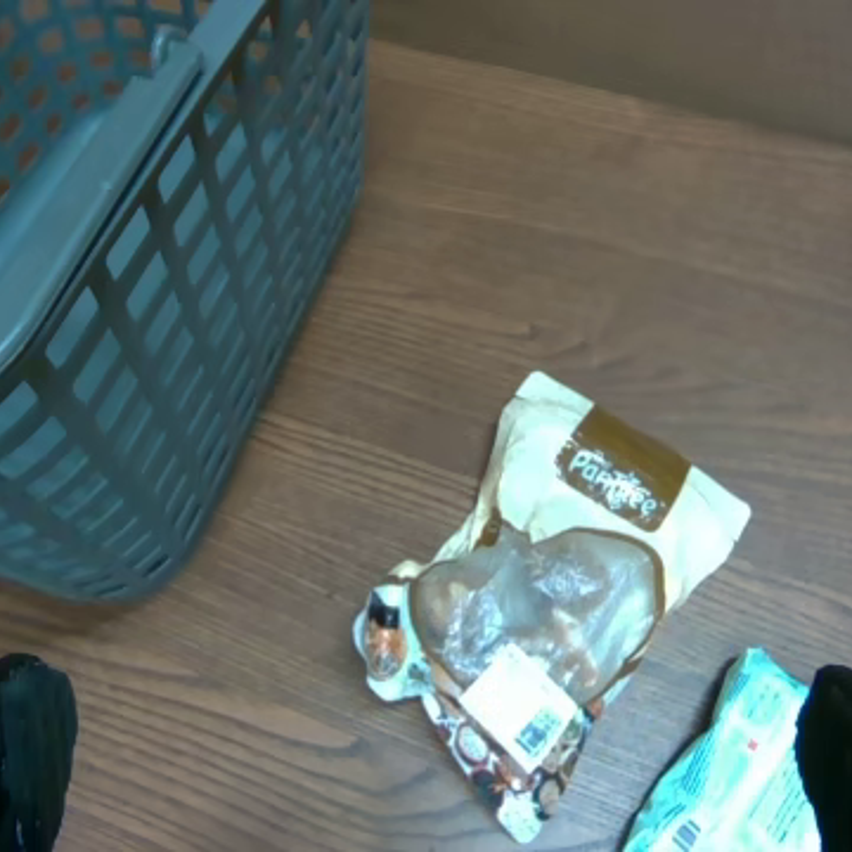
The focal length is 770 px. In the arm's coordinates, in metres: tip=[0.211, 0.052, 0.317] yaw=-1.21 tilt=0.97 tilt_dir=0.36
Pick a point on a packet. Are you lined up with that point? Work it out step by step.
Packet: pixel (502, 630)
Spot straight below the gripper: (415, 816)
Gap right in the image ~ 0.042 m
Gap up in the image ~ 0.083 m
Image right, in the arm's axes = (cos(yaw), sin(yaw)) = (cos(-1.21), sin(-1.21)) = (0.353, -0.936)
Image up, in the arm's axes = (-sin(yaw), cos(yaw)) = (0.936, 0.353)
Move = gap right * image right + gap up * image up = 0.042 * (0.353, -0.936) + 0.083 * (0.936, 0.353) = (0.093, -0.010) m
Goal = tip + move = (0.211, 0.052) + (0.093, -0.010) = (0.304, 0.042) m
Distance to move = sqrt(0.093**2 + (-0.010)**2) = 0.094 m
Lined up (within 0.02 m)? 0.094 >= 0.02, so no
